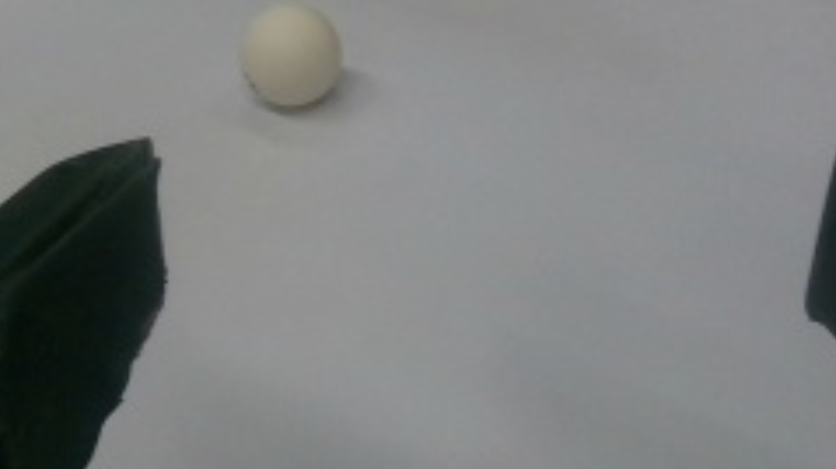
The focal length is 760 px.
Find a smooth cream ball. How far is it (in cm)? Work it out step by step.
Position in the image: (292, 43)
Endpoints: (292, 5), (292, 106)
Span in pixels = 106 - 5 = 101 px
Real span ≈ 3.9 cm
Depth = focal length × real span / span in pixels = 760 × 3.9 / 101 = 29.3 cm
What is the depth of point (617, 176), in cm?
26.3
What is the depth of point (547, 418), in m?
0.19
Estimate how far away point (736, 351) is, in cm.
20.3
